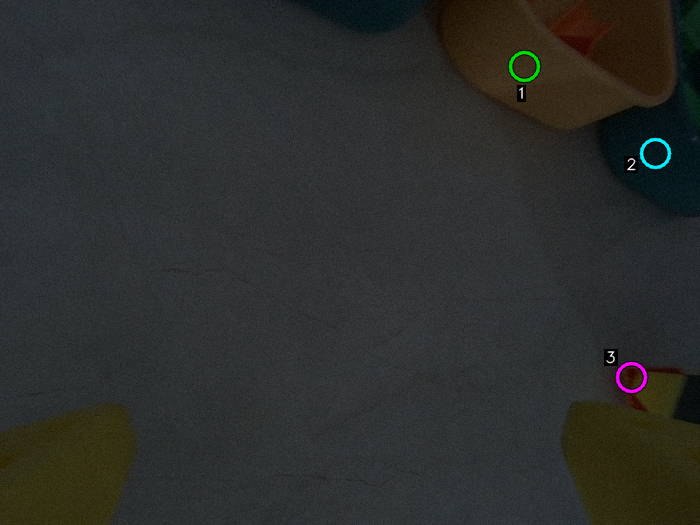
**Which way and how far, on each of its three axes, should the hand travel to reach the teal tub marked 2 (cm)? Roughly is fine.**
23 cm right; 1 cm up; 24 cm forward.

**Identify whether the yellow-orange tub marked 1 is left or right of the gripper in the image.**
Right.

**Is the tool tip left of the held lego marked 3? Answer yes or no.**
Yes.

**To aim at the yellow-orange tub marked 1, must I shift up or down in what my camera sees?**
Up.

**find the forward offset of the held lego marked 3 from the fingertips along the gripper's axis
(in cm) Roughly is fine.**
16 cm.

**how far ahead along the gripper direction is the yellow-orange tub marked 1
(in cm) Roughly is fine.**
21 cm.

